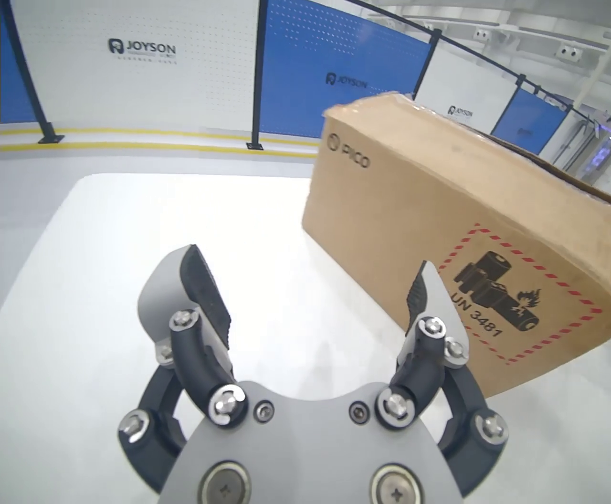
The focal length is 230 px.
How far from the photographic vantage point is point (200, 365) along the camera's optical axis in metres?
0.069

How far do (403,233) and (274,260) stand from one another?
0.159m

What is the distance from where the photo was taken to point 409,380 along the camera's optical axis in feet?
0.221

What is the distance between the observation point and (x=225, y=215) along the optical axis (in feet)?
1.114

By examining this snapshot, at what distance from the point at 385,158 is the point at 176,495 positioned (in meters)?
0.233

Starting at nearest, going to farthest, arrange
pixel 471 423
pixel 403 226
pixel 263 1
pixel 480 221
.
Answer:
pixel 471 423 < pixel 480 221 < pixel 403 226 < pixel 263 1

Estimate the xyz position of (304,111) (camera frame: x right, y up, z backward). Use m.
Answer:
(-0.043, 1.233, -1.974)

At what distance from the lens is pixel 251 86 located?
67.54 inches

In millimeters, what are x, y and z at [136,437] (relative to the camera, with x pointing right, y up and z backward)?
(-50, -54, -61)

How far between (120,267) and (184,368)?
24.7 centimetres

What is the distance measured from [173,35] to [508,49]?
541.6cm

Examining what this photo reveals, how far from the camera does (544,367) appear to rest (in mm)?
159

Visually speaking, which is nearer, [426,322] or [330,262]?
[426,322]

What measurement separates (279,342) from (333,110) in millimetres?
244

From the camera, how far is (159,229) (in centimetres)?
29.5

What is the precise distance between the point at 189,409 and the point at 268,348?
77 mm

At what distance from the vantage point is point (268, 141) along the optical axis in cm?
210.5

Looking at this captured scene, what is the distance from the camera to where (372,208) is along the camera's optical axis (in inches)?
9.35

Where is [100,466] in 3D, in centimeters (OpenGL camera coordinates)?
(-14.1, -14.4, -13.5)

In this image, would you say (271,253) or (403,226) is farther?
(271,253)

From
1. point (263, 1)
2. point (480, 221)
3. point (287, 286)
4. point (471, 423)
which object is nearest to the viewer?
point (471, 423)

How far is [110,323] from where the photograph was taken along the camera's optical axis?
0.661ft

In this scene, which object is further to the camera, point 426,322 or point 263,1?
point 263,1
